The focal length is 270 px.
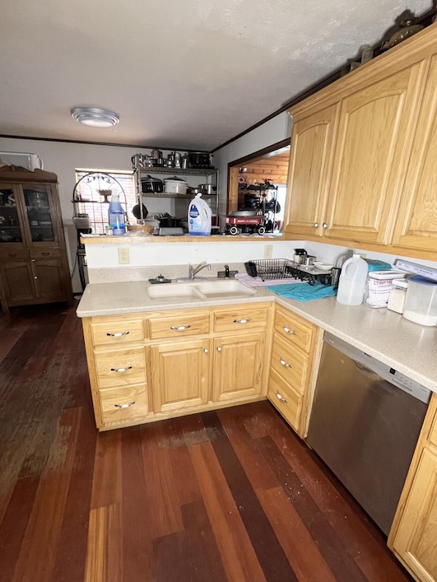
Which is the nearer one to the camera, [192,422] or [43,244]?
[192,422]

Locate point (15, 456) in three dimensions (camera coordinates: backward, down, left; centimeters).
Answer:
(-155, 99, 122)

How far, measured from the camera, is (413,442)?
1055 millimetres

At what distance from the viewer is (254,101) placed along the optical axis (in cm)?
248

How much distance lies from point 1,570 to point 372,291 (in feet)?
7.15

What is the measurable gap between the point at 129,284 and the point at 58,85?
167 centimetres

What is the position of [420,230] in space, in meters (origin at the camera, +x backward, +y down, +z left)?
(-1.30, -0.27, -0.92)

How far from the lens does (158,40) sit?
5.25ft

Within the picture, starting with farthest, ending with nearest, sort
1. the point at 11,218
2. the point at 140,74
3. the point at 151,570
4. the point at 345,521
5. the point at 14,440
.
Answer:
the point at 11,218
the point at 140,74
the point at 14,440
the point at 345,521
the point at 151,570

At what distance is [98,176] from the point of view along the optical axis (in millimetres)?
4252

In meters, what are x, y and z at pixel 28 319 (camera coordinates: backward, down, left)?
(-3.50, 0.39, 2.52)

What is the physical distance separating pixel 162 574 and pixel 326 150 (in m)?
2.35

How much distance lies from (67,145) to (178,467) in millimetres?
4335

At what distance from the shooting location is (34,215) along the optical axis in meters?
3.74

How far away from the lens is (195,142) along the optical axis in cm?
395

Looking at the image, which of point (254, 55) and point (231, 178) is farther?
point (231, 178)

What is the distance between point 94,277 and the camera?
1983mm

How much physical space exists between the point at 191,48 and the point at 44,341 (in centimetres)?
295

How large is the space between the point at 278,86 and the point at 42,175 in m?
3.07

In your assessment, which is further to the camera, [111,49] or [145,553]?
[111,49]

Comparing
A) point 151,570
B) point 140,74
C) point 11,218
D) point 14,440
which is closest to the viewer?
point 151,570

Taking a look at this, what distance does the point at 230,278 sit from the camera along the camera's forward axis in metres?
2.20

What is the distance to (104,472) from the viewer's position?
1.49 meters
